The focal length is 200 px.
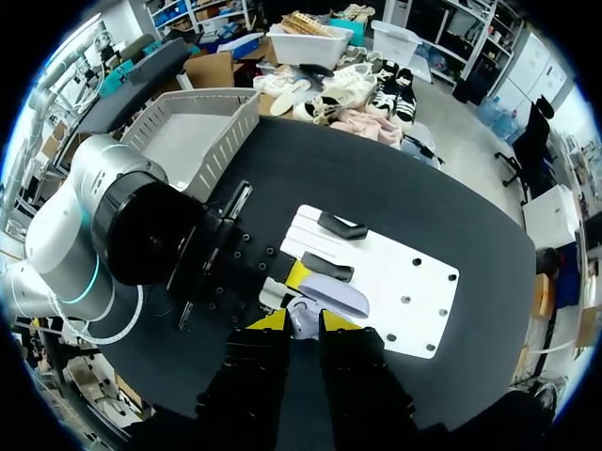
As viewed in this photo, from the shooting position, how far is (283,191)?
0.32 m

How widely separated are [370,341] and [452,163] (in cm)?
180.4

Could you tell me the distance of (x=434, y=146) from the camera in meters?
1.24

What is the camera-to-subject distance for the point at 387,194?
31.5 centimetres

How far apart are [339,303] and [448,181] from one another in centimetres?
37.9

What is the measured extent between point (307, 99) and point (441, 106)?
199.2 cm

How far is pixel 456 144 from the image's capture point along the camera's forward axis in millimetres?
1316

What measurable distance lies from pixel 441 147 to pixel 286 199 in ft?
5.59

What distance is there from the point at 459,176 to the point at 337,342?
5.818 feet

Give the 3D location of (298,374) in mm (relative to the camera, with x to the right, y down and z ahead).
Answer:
(-10, 205, 241)

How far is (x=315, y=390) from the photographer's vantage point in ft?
0.77

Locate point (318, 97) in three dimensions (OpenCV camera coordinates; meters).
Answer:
(0.046, -0.487, 0.571)

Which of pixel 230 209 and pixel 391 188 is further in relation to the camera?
pixel 391 188

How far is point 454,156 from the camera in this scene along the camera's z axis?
1272mm

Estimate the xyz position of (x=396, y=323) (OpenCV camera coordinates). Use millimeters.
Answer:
(134, 130, 250)

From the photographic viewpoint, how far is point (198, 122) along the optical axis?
0.38 metres

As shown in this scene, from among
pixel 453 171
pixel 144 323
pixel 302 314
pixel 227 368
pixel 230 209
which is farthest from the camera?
pixel 453 171

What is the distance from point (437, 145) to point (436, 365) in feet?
5.68

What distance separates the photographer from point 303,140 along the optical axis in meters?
0.35

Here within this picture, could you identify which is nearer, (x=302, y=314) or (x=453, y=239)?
(x=302, y=314)

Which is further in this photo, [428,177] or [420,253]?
[428,177]

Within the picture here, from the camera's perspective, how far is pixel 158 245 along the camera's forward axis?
0.316 feet

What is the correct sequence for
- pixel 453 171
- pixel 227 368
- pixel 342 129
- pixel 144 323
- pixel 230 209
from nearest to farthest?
pixel 227 368 → pixel 230 209 → pixel 144 323 → pixel 342 129 → pixel 453 171
